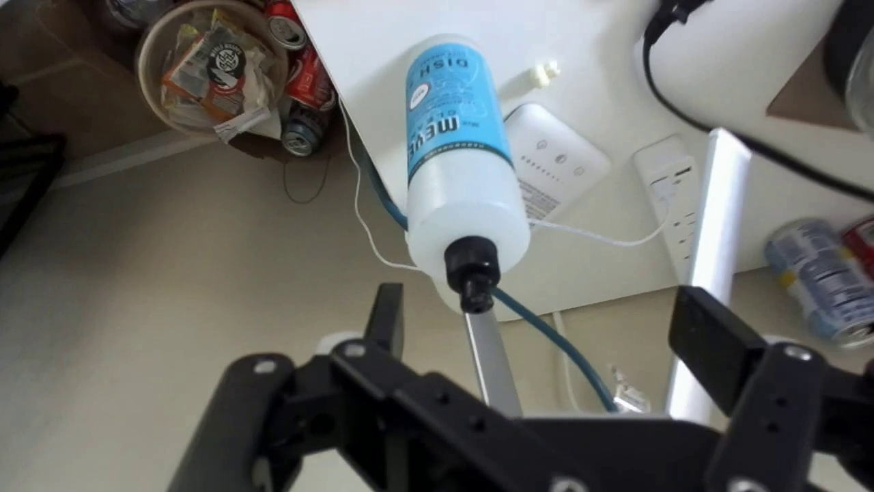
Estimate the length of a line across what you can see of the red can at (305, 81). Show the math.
Physical span: about 8.2 cm
Endpoints: (294, 60), (320, 110)
Apparent span = sqrt((320 - 294)^2 + (110 - 60)^2) = 56 px
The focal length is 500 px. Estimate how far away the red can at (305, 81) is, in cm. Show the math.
Distance = focal length * physical span / apparent span = 500 * 8.2 / 56 = 73.2 cm
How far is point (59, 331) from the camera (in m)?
0.901
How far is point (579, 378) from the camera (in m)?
0.584
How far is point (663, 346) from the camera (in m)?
0.565
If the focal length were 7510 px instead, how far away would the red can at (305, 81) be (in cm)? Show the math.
Distance = focal length * physical span / apparent span = 7510 * 8.2 / 56 = 1099.7 cm
